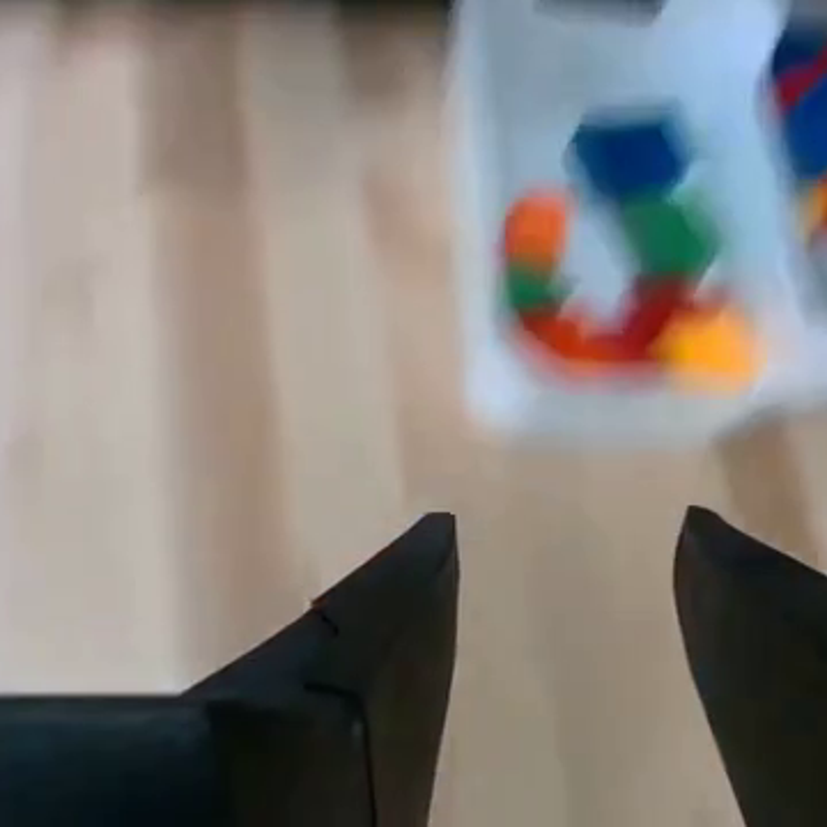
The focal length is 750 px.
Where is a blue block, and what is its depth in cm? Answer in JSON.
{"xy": [628, 150], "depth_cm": 34.3}
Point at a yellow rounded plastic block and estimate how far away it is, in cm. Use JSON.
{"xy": [708, 352], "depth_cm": 31.7}
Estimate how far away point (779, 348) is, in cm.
30.3
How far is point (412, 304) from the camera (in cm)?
31.3
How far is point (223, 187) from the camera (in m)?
0.31
